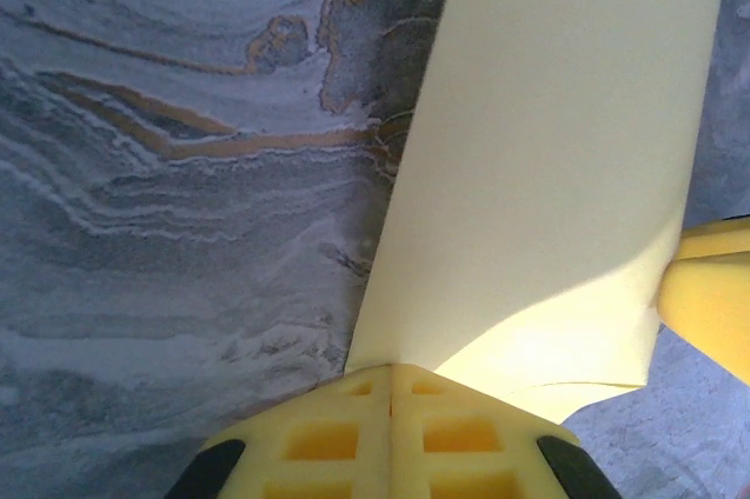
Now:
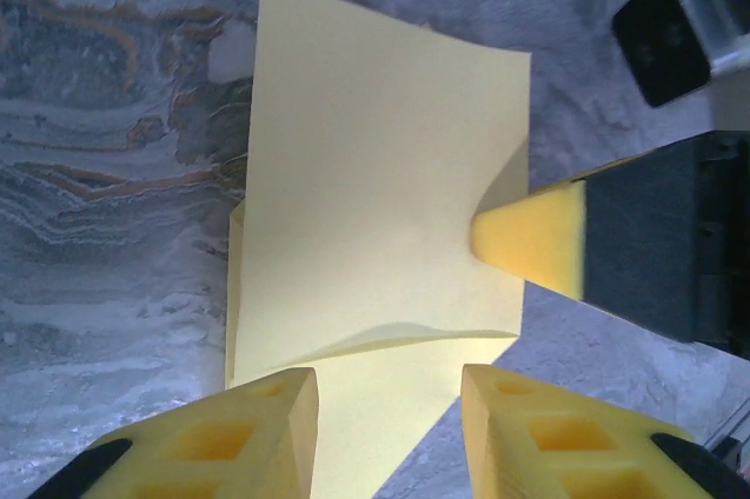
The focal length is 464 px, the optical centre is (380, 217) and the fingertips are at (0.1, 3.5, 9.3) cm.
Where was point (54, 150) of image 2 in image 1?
[115, 55]
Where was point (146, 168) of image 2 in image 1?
[269, 113]
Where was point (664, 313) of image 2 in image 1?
out of view
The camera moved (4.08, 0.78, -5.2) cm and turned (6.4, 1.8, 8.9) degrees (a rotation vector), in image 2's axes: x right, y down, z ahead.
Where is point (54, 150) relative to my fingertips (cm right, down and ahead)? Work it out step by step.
Same point in image 1: (115, 55)
Lens distortion: small
With the camera's turn undone = (115, 55) rotated by (-6.4, -1.8, -8.9) degrees = (85, 152)
Parallax in x = 85 - 54 = 31 px
Pixels from centre = 85 - 380 = -295 px
Depth = (focal length * move right - pixels from centre * move ahead) / parallax = (464 * 4.08 - (-295) * (-5.2)) / 31 = (1893.12 - 1534) / 31 = 359.12 / 31 = 11.6 cm
Right of the camera ~ -8.3 cm
Down from the camera ~ -1.7 cm
Offset = (right, down, depth) - fingertips = (-8.3, -1.7, 11.6) - (0.1, 3.5, 9.3) = (-8.4, -5.2, 2.3) cm
Is that point where the fingertips would close? no
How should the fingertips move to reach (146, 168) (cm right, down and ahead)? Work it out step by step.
Same point in image 1: (269, 113)
Lens distortion: small
With the camera's turn undone = (269, 113) rotated by (-6.4, -1.8, -8.9) degrees = (245, 185)
Parallax in x = 245 - 146 = 99 px
Pixels from centre = 245 - 380 = -135 px
Depth = (focal length * move right - pixels from centre * move ahead) / parallax = (464 * 4.08 - (-135) * (-5.2)) / 99 = (1893.12 - 702) / 99 = 1191.12 / 99 = 12.0 cm
Right of the camera = (x - centre x) * depth / focal length = (146 - 380) * 12.0 / 464 = -6.1 cm
Down from the camera = (y - centre y) * depth / focal length = (168 - 217) * 12.0 / 464 = -1.3 cm
Offset = (right, down, depth) - fingertips = (-6.1, -1.3, 12.0) - (0.1, 3.5, 9.3) = (-6.2, -4.8, 2.7) cm
Is that point where the fingertips would close? no
